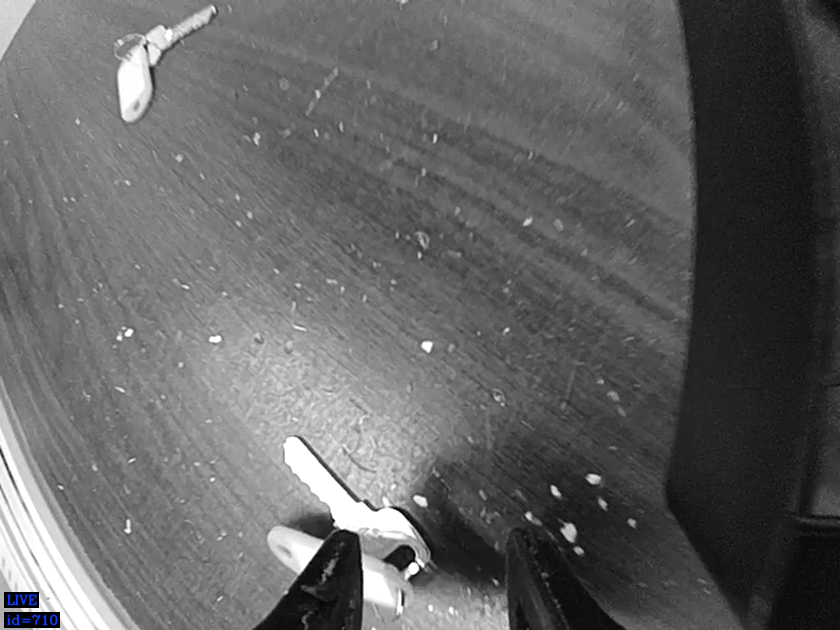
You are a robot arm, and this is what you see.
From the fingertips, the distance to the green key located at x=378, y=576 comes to 0.8 in.
